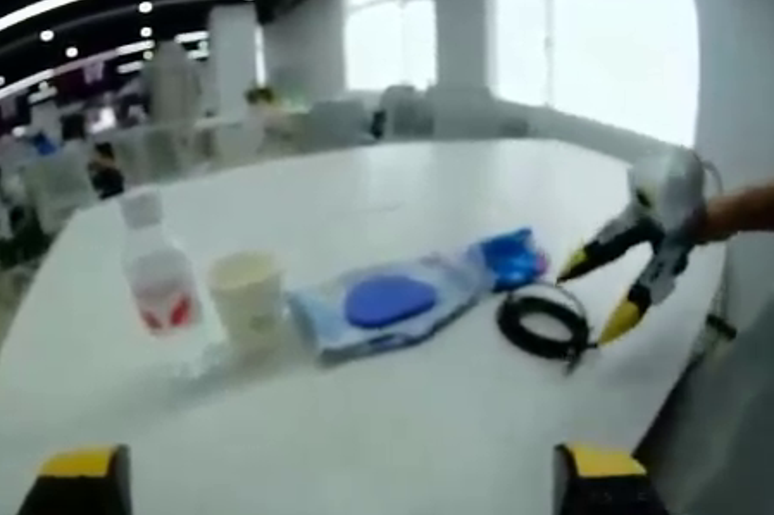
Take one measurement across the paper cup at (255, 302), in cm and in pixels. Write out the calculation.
Real size ≈ 6.1 cm
Endpoints: (215, 305), (283, 300)
Size in the image = √((283 − 215)² + (305 − 300)²) = 68 px
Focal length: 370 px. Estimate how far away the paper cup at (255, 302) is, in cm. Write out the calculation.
Distance from the camera = focal length × real size / size in the image = 370 × 6.1 / 68 = 33.2 cm
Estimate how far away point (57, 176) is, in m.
1.851
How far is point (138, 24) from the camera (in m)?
3.824
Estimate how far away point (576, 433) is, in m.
0.242
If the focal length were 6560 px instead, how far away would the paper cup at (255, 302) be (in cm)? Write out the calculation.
Distance from the camera = focal length × real size / size in the image = 6560 × 6.1 / 68 = 588.5 cm
